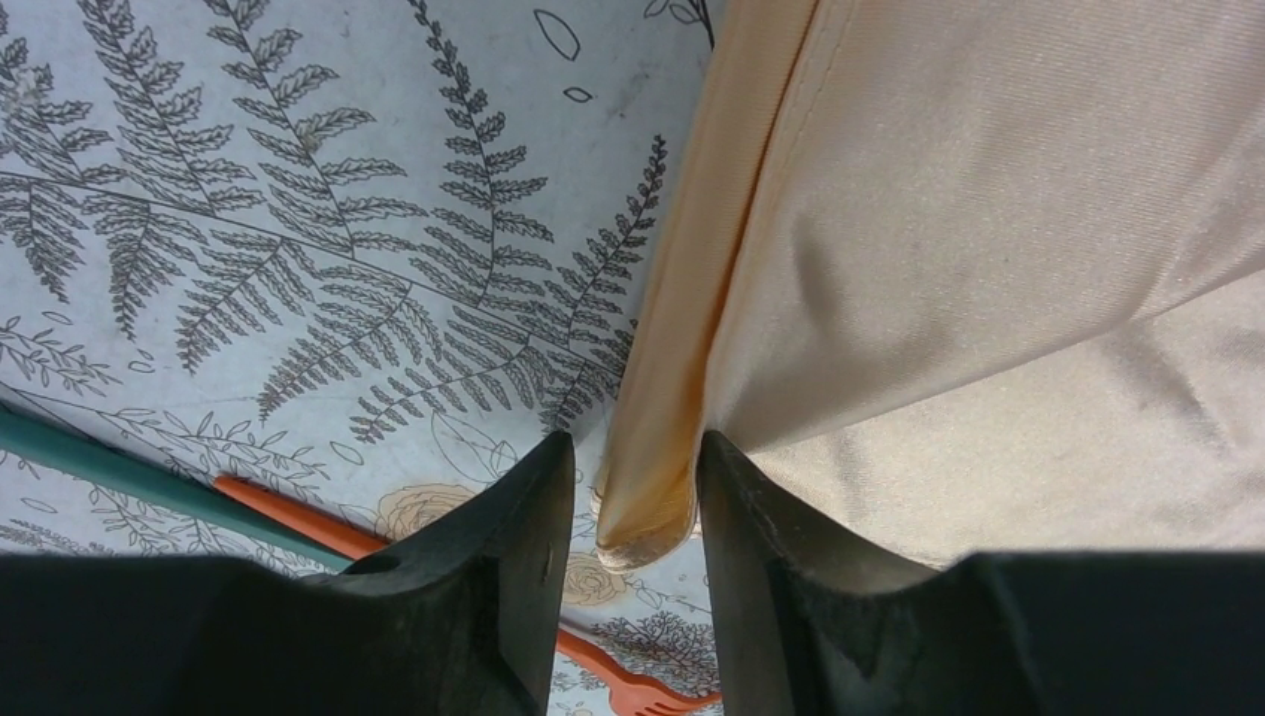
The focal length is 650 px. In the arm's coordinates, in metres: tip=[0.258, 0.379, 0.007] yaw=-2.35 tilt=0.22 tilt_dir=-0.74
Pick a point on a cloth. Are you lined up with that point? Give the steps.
Cloth: at (950, 316)
Spot straight below the gripper: (635, 444)
Error right in the picture ~ 0.062 m
Error up in the picture ~ 0.035 m
Picture right, in the arm's axes = (cos(yaw), sin(yaw)) = (cos(-2.35), sin(-2.35)) = (-0.703, -0.711)
Picture up, in the arm's axes = (-sin(yaw), cos(yaw)) = (0.711, -0.703)
Move = error right * picture right + error up * picture up = 0.062 * (-0.703, -0.711) + 0.035 * (0.711, -0.703) = (-0.019, -0.069) m
New position = tip + move = (0.258, 0.379) + (-0.019, -0.069) = (0.239, 0.310) m
Length of the move = sqrt((-0.019)**2 + (-0.069)**2) = 0.072 m
Lined up (within 0.02 m)? 0.072 >= 0.02, so no
